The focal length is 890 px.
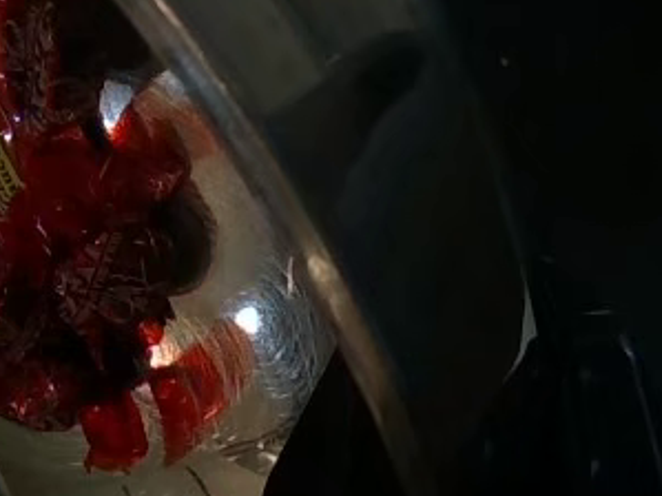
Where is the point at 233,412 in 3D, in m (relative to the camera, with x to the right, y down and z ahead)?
(-0.018, 0.031, 0.171)

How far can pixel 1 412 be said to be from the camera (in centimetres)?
17.6

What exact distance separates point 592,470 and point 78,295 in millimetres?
114

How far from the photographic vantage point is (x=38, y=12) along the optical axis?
13.7cm

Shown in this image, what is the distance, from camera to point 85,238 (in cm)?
15.5

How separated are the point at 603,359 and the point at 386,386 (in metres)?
0.019

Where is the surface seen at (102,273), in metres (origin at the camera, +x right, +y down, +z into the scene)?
(-0.039, 0.004, 0.158)

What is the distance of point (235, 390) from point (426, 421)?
0.339ft

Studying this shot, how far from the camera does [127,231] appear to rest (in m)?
0.153

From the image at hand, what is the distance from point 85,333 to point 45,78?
0.157 ft

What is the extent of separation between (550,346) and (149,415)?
0.372 feet

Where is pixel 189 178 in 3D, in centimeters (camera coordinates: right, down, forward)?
(-2.3, -1.1, 14.7)

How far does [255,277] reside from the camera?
0.501 feet

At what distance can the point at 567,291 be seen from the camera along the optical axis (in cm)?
7.9

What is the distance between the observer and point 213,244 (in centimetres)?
15.3

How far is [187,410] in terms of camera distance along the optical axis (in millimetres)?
173

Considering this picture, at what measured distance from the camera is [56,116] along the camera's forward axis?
0.474 ft
